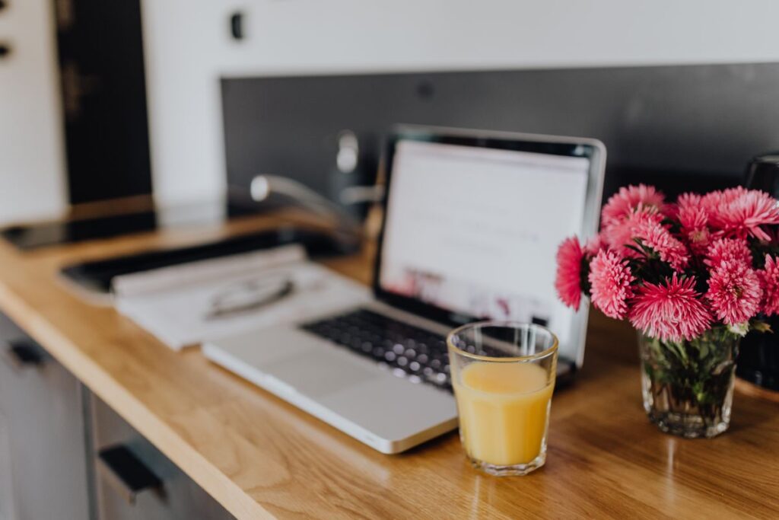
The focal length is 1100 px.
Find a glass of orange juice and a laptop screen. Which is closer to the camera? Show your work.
Glass of orange juice: at (504, 393), depth: about 81.5 cm
Laptop screen: at (481, 228), depth: about 104.4 cm
Compare the depths: 81.5 < 104.4
Closer to the camera: glass of orange juice
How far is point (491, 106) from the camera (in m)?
1.30
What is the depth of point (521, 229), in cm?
100.6
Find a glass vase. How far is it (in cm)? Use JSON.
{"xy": [689, 383], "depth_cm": 85.7}
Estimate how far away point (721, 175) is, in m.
1.06
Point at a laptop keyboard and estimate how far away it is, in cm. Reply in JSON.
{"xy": [389, 345], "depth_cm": 101.1}
